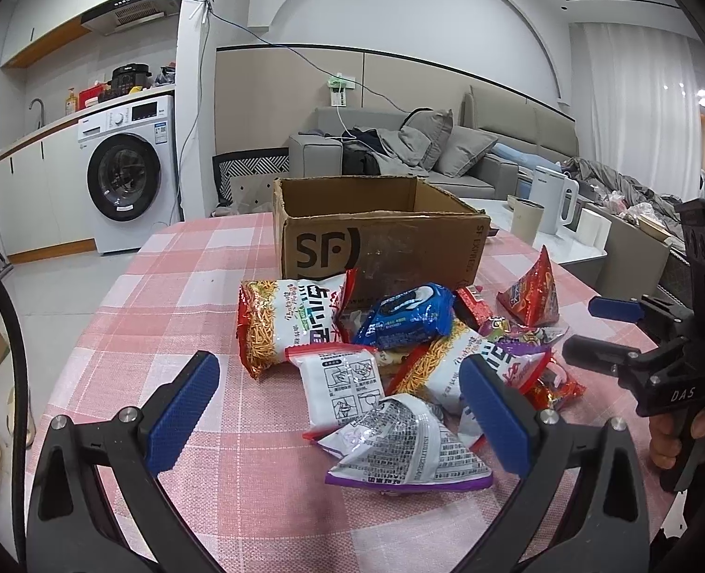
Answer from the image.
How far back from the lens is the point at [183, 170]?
51.2 in

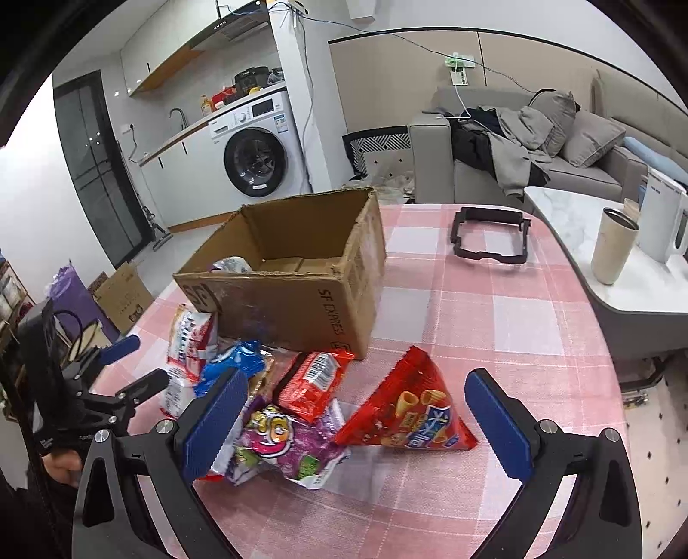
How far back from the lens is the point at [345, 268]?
7.3 in

